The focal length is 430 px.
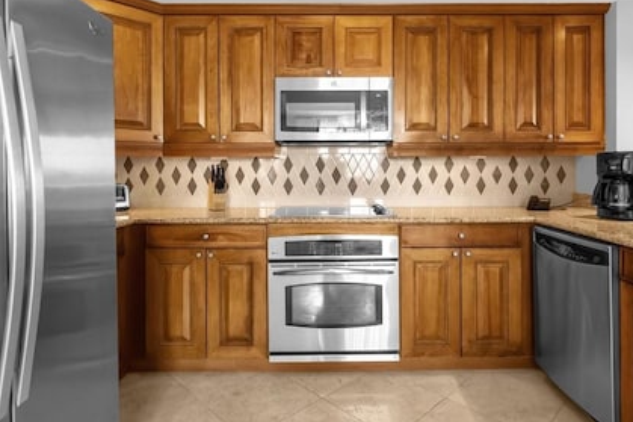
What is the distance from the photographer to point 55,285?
4.33ft

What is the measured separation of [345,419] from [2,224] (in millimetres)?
1747

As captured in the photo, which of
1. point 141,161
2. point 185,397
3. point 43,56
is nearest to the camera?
point 43,56

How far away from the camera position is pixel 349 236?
2.57 metres

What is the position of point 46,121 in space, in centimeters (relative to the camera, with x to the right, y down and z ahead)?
(-77, -26, 122)

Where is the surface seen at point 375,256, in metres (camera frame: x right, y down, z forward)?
(0.35, 0.26, 2.56)

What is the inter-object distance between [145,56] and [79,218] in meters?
1.66

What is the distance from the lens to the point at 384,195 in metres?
3.17

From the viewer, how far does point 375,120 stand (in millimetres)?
2732

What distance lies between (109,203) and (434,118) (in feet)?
6.62

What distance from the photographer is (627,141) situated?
269cm

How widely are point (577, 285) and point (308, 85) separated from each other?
1878mm

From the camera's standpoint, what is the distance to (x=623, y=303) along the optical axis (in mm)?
1833

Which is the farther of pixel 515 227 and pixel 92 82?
pixel 515 227

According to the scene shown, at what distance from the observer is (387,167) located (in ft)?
10.3

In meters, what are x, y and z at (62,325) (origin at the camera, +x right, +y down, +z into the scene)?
(-0.77, 0.34, 1.38)

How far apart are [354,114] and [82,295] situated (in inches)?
73.0

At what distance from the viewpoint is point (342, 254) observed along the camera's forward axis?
257cm

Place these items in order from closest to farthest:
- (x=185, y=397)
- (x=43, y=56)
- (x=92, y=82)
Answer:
1. (x=43, y=56)
2. (x=92, y=82)
3. (x=185, y=397)

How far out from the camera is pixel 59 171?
1.29 meters

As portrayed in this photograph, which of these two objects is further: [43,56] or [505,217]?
[505,217]

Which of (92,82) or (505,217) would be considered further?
(505,217)

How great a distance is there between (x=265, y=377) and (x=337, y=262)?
79 cm
